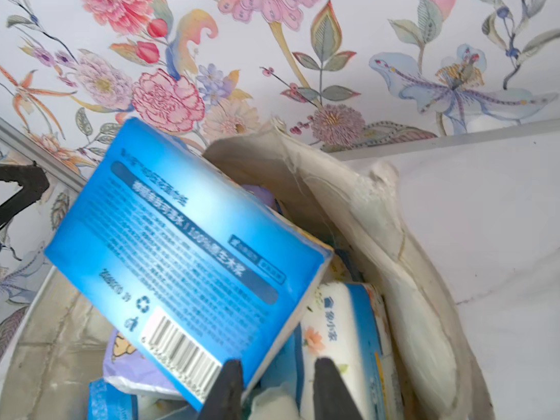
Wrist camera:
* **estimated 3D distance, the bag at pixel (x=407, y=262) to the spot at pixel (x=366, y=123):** 0.416 m.
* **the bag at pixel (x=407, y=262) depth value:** 0.171 m.
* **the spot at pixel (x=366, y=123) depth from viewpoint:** 0.549 m.
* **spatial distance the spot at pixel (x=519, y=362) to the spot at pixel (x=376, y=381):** 0.250 m.
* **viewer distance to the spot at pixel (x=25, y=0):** 0.491 m.
